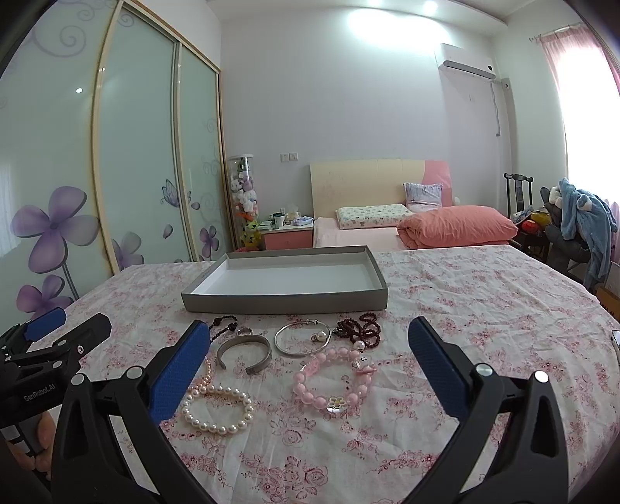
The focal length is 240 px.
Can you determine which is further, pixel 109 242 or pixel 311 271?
pixel 109 242

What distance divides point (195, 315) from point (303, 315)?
17.9cm

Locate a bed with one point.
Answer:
[389, 232]

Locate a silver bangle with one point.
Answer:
(302, 340)

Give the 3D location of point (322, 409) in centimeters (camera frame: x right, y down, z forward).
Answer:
(1.2, 14.4, 18.4)

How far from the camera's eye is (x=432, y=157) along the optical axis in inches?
85.98

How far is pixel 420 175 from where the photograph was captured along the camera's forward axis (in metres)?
2.177

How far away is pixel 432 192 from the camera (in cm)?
210.3

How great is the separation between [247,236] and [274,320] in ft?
6.696

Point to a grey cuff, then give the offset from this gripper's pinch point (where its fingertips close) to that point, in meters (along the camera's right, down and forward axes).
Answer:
(244, 352), offset (-0.081, 0.088, 0.141)

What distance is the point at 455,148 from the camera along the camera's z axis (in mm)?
2126

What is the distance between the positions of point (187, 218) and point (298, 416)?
1717 millimetres

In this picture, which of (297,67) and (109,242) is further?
(297,67)

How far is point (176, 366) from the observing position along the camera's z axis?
7.3cm

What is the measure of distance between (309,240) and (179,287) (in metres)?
1.705

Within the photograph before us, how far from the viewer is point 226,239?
7.559ft

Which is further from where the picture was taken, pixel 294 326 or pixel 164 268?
pixel 164 268

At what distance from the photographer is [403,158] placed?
87.06 inches

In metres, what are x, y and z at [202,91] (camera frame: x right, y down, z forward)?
(-0.995, -1.481, 1.685)

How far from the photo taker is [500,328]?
9.24 inches

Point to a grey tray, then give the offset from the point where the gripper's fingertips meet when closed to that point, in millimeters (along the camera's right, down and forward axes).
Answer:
(286, 303), offset (-34, 37, 207)
